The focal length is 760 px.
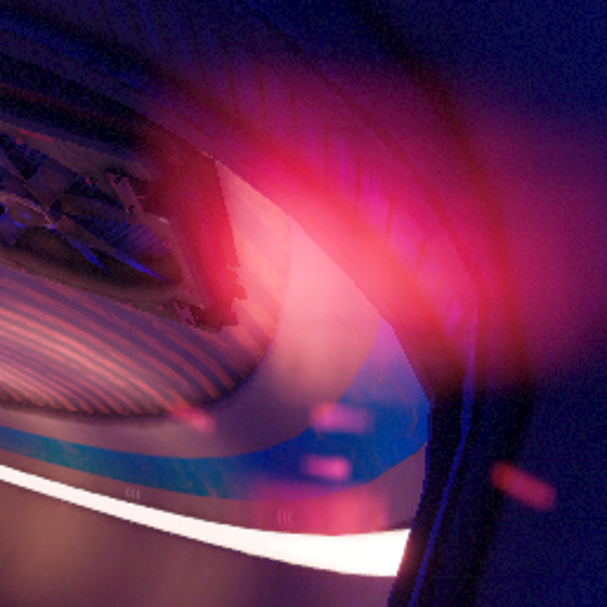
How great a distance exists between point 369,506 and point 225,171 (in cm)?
644

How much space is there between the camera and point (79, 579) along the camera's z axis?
33.0 meters

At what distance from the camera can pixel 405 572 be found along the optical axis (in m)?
6.20

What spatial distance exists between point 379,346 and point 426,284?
3302mm

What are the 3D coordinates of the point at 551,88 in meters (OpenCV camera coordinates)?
(1.22, -1.01, 3.91)

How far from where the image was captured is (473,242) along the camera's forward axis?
5.06 m

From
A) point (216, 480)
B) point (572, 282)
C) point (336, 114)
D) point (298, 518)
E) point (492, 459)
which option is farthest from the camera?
point (216, 480)

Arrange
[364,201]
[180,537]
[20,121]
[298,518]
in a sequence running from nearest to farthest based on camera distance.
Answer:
[364,201], [20,121], [298,518], [180,537]

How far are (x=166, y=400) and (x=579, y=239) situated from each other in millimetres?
23020

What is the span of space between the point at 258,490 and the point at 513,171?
18861mm

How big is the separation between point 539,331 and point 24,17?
6.71 m

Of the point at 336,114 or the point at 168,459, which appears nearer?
the point at 336,114

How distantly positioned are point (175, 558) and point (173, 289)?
17985 mm

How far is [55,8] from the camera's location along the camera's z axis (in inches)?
327

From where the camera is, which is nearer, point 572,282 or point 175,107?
point 572,282

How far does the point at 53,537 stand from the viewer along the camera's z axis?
118 feet

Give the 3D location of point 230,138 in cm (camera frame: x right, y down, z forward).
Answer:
(-71, -154, 797)

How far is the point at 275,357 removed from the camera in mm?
14383

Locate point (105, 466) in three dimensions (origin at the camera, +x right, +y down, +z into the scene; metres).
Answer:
(-9.12, 7.68, 34.40)

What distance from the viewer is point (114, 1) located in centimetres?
764

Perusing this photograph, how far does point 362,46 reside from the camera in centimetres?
568

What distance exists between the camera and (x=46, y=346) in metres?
26.0

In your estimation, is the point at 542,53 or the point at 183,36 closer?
the point at 542,53
